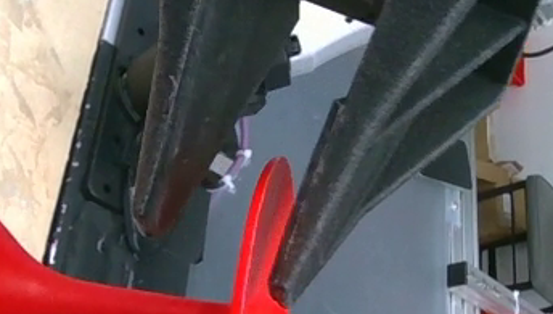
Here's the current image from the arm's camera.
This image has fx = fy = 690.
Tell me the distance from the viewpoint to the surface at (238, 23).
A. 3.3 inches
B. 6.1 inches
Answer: B.
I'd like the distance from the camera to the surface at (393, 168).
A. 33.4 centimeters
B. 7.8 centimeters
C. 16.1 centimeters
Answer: C.
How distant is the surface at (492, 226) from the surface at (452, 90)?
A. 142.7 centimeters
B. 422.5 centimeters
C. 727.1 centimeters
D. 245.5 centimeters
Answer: D.
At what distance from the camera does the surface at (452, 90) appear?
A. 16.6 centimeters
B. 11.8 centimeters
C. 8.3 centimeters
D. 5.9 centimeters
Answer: A.
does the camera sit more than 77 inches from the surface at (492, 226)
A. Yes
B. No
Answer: A.
